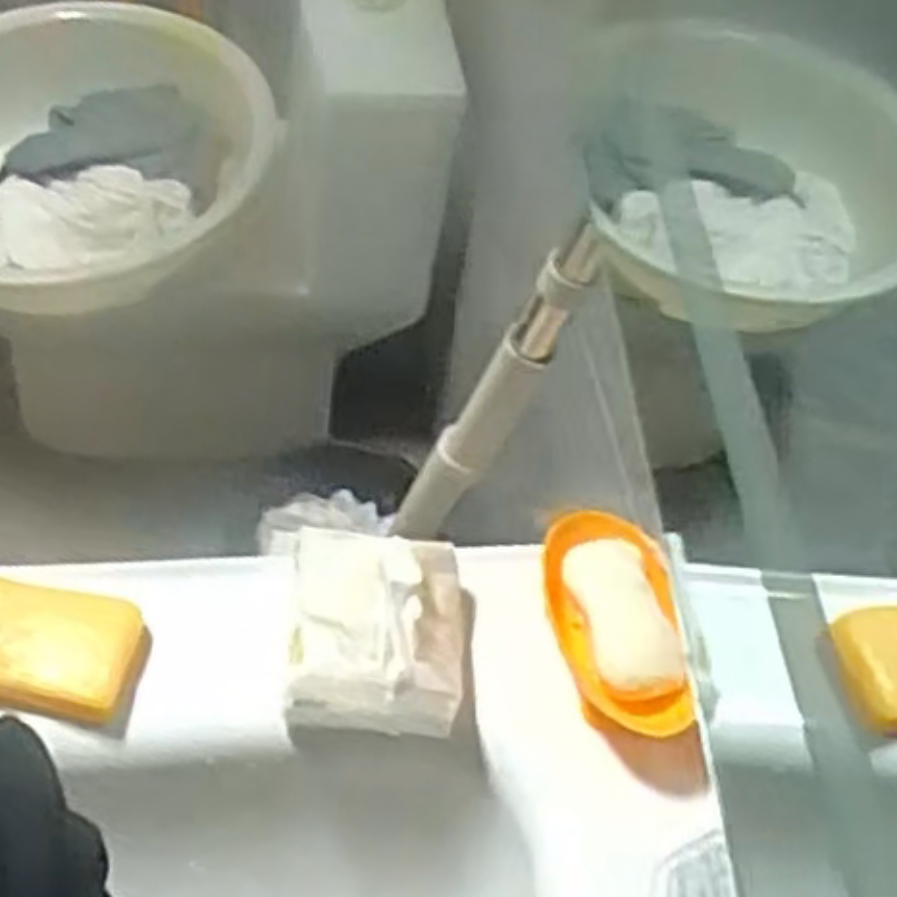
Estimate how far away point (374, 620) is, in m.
0.62
